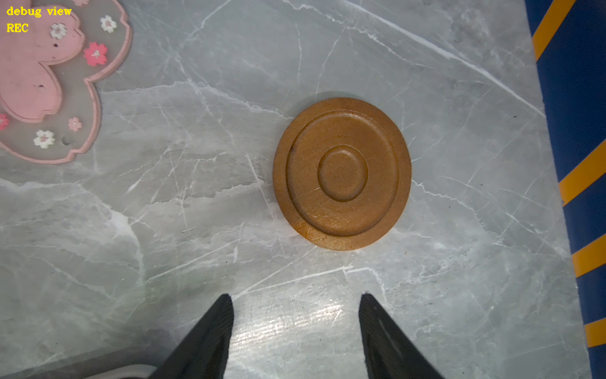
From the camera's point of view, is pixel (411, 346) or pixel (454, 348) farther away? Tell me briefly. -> Pixel (454, 348) is deeper.
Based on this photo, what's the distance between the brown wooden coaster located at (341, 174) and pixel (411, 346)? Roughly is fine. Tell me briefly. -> ~12 cm
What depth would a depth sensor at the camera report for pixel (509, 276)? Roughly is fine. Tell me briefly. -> About 19 cm.
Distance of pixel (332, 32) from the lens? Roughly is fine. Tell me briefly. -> 17 cm, roughly.
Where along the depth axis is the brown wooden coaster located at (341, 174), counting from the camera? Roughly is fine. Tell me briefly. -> Maybe 17 cm.
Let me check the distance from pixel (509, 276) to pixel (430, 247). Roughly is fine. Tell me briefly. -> Looks like 9 cm.
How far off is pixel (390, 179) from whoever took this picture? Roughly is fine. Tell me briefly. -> Maybe 17 cm.
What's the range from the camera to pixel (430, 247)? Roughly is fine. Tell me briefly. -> Depth: 18 cm.
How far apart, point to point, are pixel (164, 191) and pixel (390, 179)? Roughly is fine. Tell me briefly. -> 17 cm
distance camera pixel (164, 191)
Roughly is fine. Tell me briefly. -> Around 15 cm.
